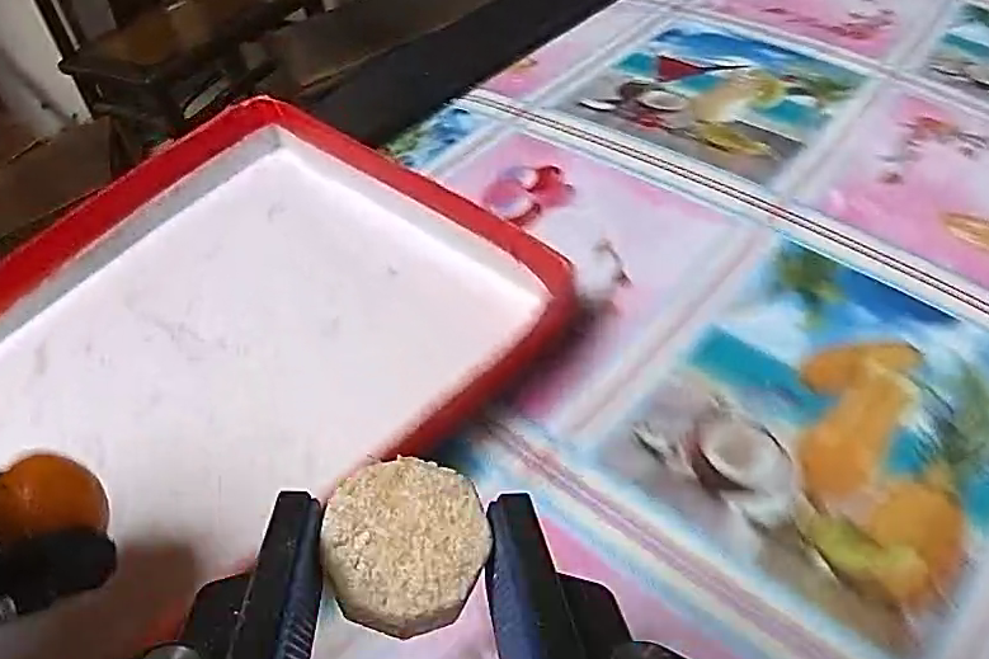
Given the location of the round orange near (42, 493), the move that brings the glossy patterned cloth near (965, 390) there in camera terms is 29 cm left, 2 cm down and 1 cm back.
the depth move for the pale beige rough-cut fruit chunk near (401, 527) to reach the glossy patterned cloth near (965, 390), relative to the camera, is farther
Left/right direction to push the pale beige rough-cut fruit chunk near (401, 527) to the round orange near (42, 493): left.
